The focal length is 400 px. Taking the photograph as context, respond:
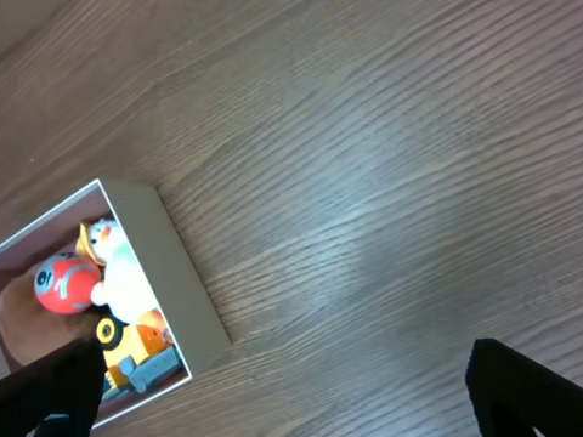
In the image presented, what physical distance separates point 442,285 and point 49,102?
0.485 m

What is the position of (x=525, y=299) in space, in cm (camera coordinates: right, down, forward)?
(20.2, 7.0, 34.5)

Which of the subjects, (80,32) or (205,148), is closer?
(205,148)

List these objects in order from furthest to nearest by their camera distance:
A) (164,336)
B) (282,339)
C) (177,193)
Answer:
(177,193) > (282,339) > (164,336)

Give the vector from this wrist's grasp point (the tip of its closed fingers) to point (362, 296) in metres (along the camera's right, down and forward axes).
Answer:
(0.070, 0.040, 0.282)

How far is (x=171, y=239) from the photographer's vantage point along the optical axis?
39.4cm

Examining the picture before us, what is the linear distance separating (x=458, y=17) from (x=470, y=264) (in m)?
0.224

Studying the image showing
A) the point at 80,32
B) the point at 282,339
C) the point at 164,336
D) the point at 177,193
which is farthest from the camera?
the point at 80,32

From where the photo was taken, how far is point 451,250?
359 millimetres

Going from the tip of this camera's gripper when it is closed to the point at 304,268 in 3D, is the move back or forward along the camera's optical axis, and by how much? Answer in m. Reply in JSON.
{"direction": "forward", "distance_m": 0.295}

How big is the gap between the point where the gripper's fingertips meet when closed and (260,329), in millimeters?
316

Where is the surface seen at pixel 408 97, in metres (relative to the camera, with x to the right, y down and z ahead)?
(0.109, -0.113, 0.369)

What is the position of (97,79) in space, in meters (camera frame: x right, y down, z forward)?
(-0.225, -0.162, 0.448)

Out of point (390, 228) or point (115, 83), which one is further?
point (115, 83)

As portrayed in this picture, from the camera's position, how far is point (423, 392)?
1.194ft

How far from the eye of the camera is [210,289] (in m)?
0.413

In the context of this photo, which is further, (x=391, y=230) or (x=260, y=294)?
(x=260, y=294)

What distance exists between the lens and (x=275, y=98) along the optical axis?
39.9cm

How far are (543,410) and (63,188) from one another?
1.653ft

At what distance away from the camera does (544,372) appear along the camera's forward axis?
0.243 feet

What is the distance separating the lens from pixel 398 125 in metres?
0.371

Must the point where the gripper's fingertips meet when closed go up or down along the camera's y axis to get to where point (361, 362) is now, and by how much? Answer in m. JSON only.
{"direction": "down", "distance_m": 0.102}

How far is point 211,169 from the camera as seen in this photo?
16.28 inches

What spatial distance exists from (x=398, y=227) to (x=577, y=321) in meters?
0.164

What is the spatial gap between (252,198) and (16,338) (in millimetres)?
270

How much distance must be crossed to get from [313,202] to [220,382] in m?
0.212

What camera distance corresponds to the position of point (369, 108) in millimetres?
377
